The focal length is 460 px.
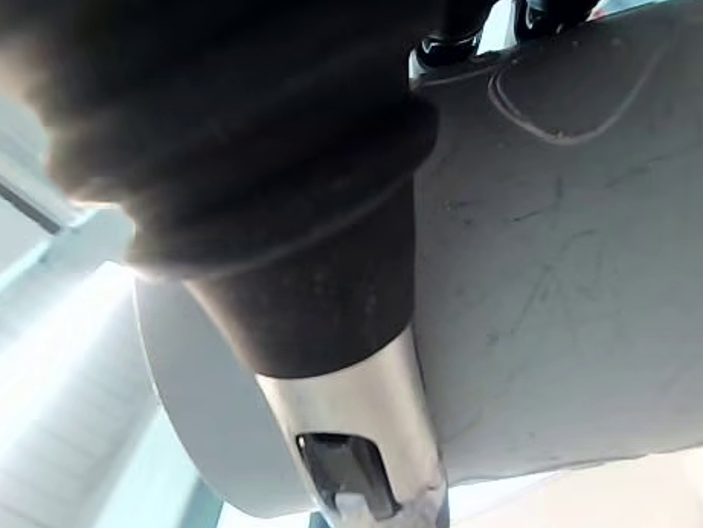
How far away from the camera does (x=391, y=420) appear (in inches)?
2.86

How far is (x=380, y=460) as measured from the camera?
0.243ft

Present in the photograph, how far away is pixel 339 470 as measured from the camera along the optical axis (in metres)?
0.075

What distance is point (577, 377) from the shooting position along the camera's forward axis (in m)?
0.081

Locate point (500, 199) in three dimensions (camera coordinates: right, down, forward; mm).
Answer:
(25, -11, 80)

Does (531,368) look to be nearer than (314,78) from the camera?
No

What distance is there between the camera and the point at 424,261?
80 mm

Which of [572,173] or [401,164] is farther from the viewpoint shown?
[572,173]

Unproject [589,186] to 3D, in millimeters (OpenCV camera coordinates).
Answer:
(39, -12, 81)

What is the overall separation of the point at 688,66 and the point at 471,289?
0.049 metres

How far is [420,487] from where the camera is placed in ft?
0.254

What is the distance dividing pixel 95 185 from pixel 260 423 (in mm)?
56

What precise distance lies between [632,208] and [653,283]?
13 mm

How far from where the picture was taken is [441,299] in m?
0.080

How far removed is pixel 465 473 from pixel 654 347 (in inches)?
1.57

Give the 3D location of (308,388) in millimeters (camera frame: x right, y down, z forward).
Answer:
(-6, 19, 69)

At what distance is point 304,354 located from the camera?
66 millimetres

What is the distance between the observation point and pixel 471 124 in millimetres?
84

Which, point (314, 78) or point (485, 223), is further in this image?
point (485, 223)

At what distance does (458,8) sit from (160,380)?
91mm

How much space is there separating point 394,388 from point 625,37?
0.071 metres
